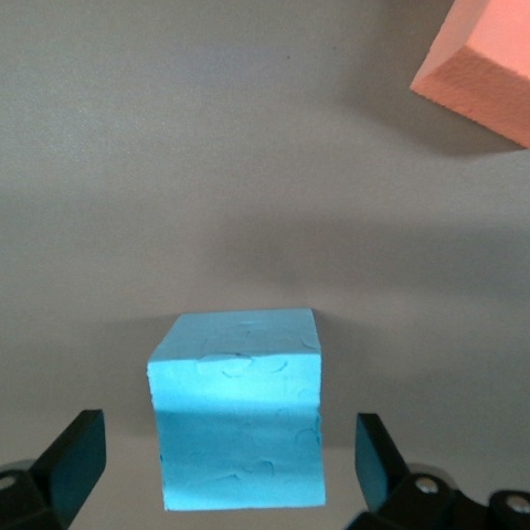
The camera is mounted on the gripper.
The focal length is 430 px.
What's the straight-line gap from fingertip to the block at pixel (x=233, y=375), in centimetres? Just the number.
2.6
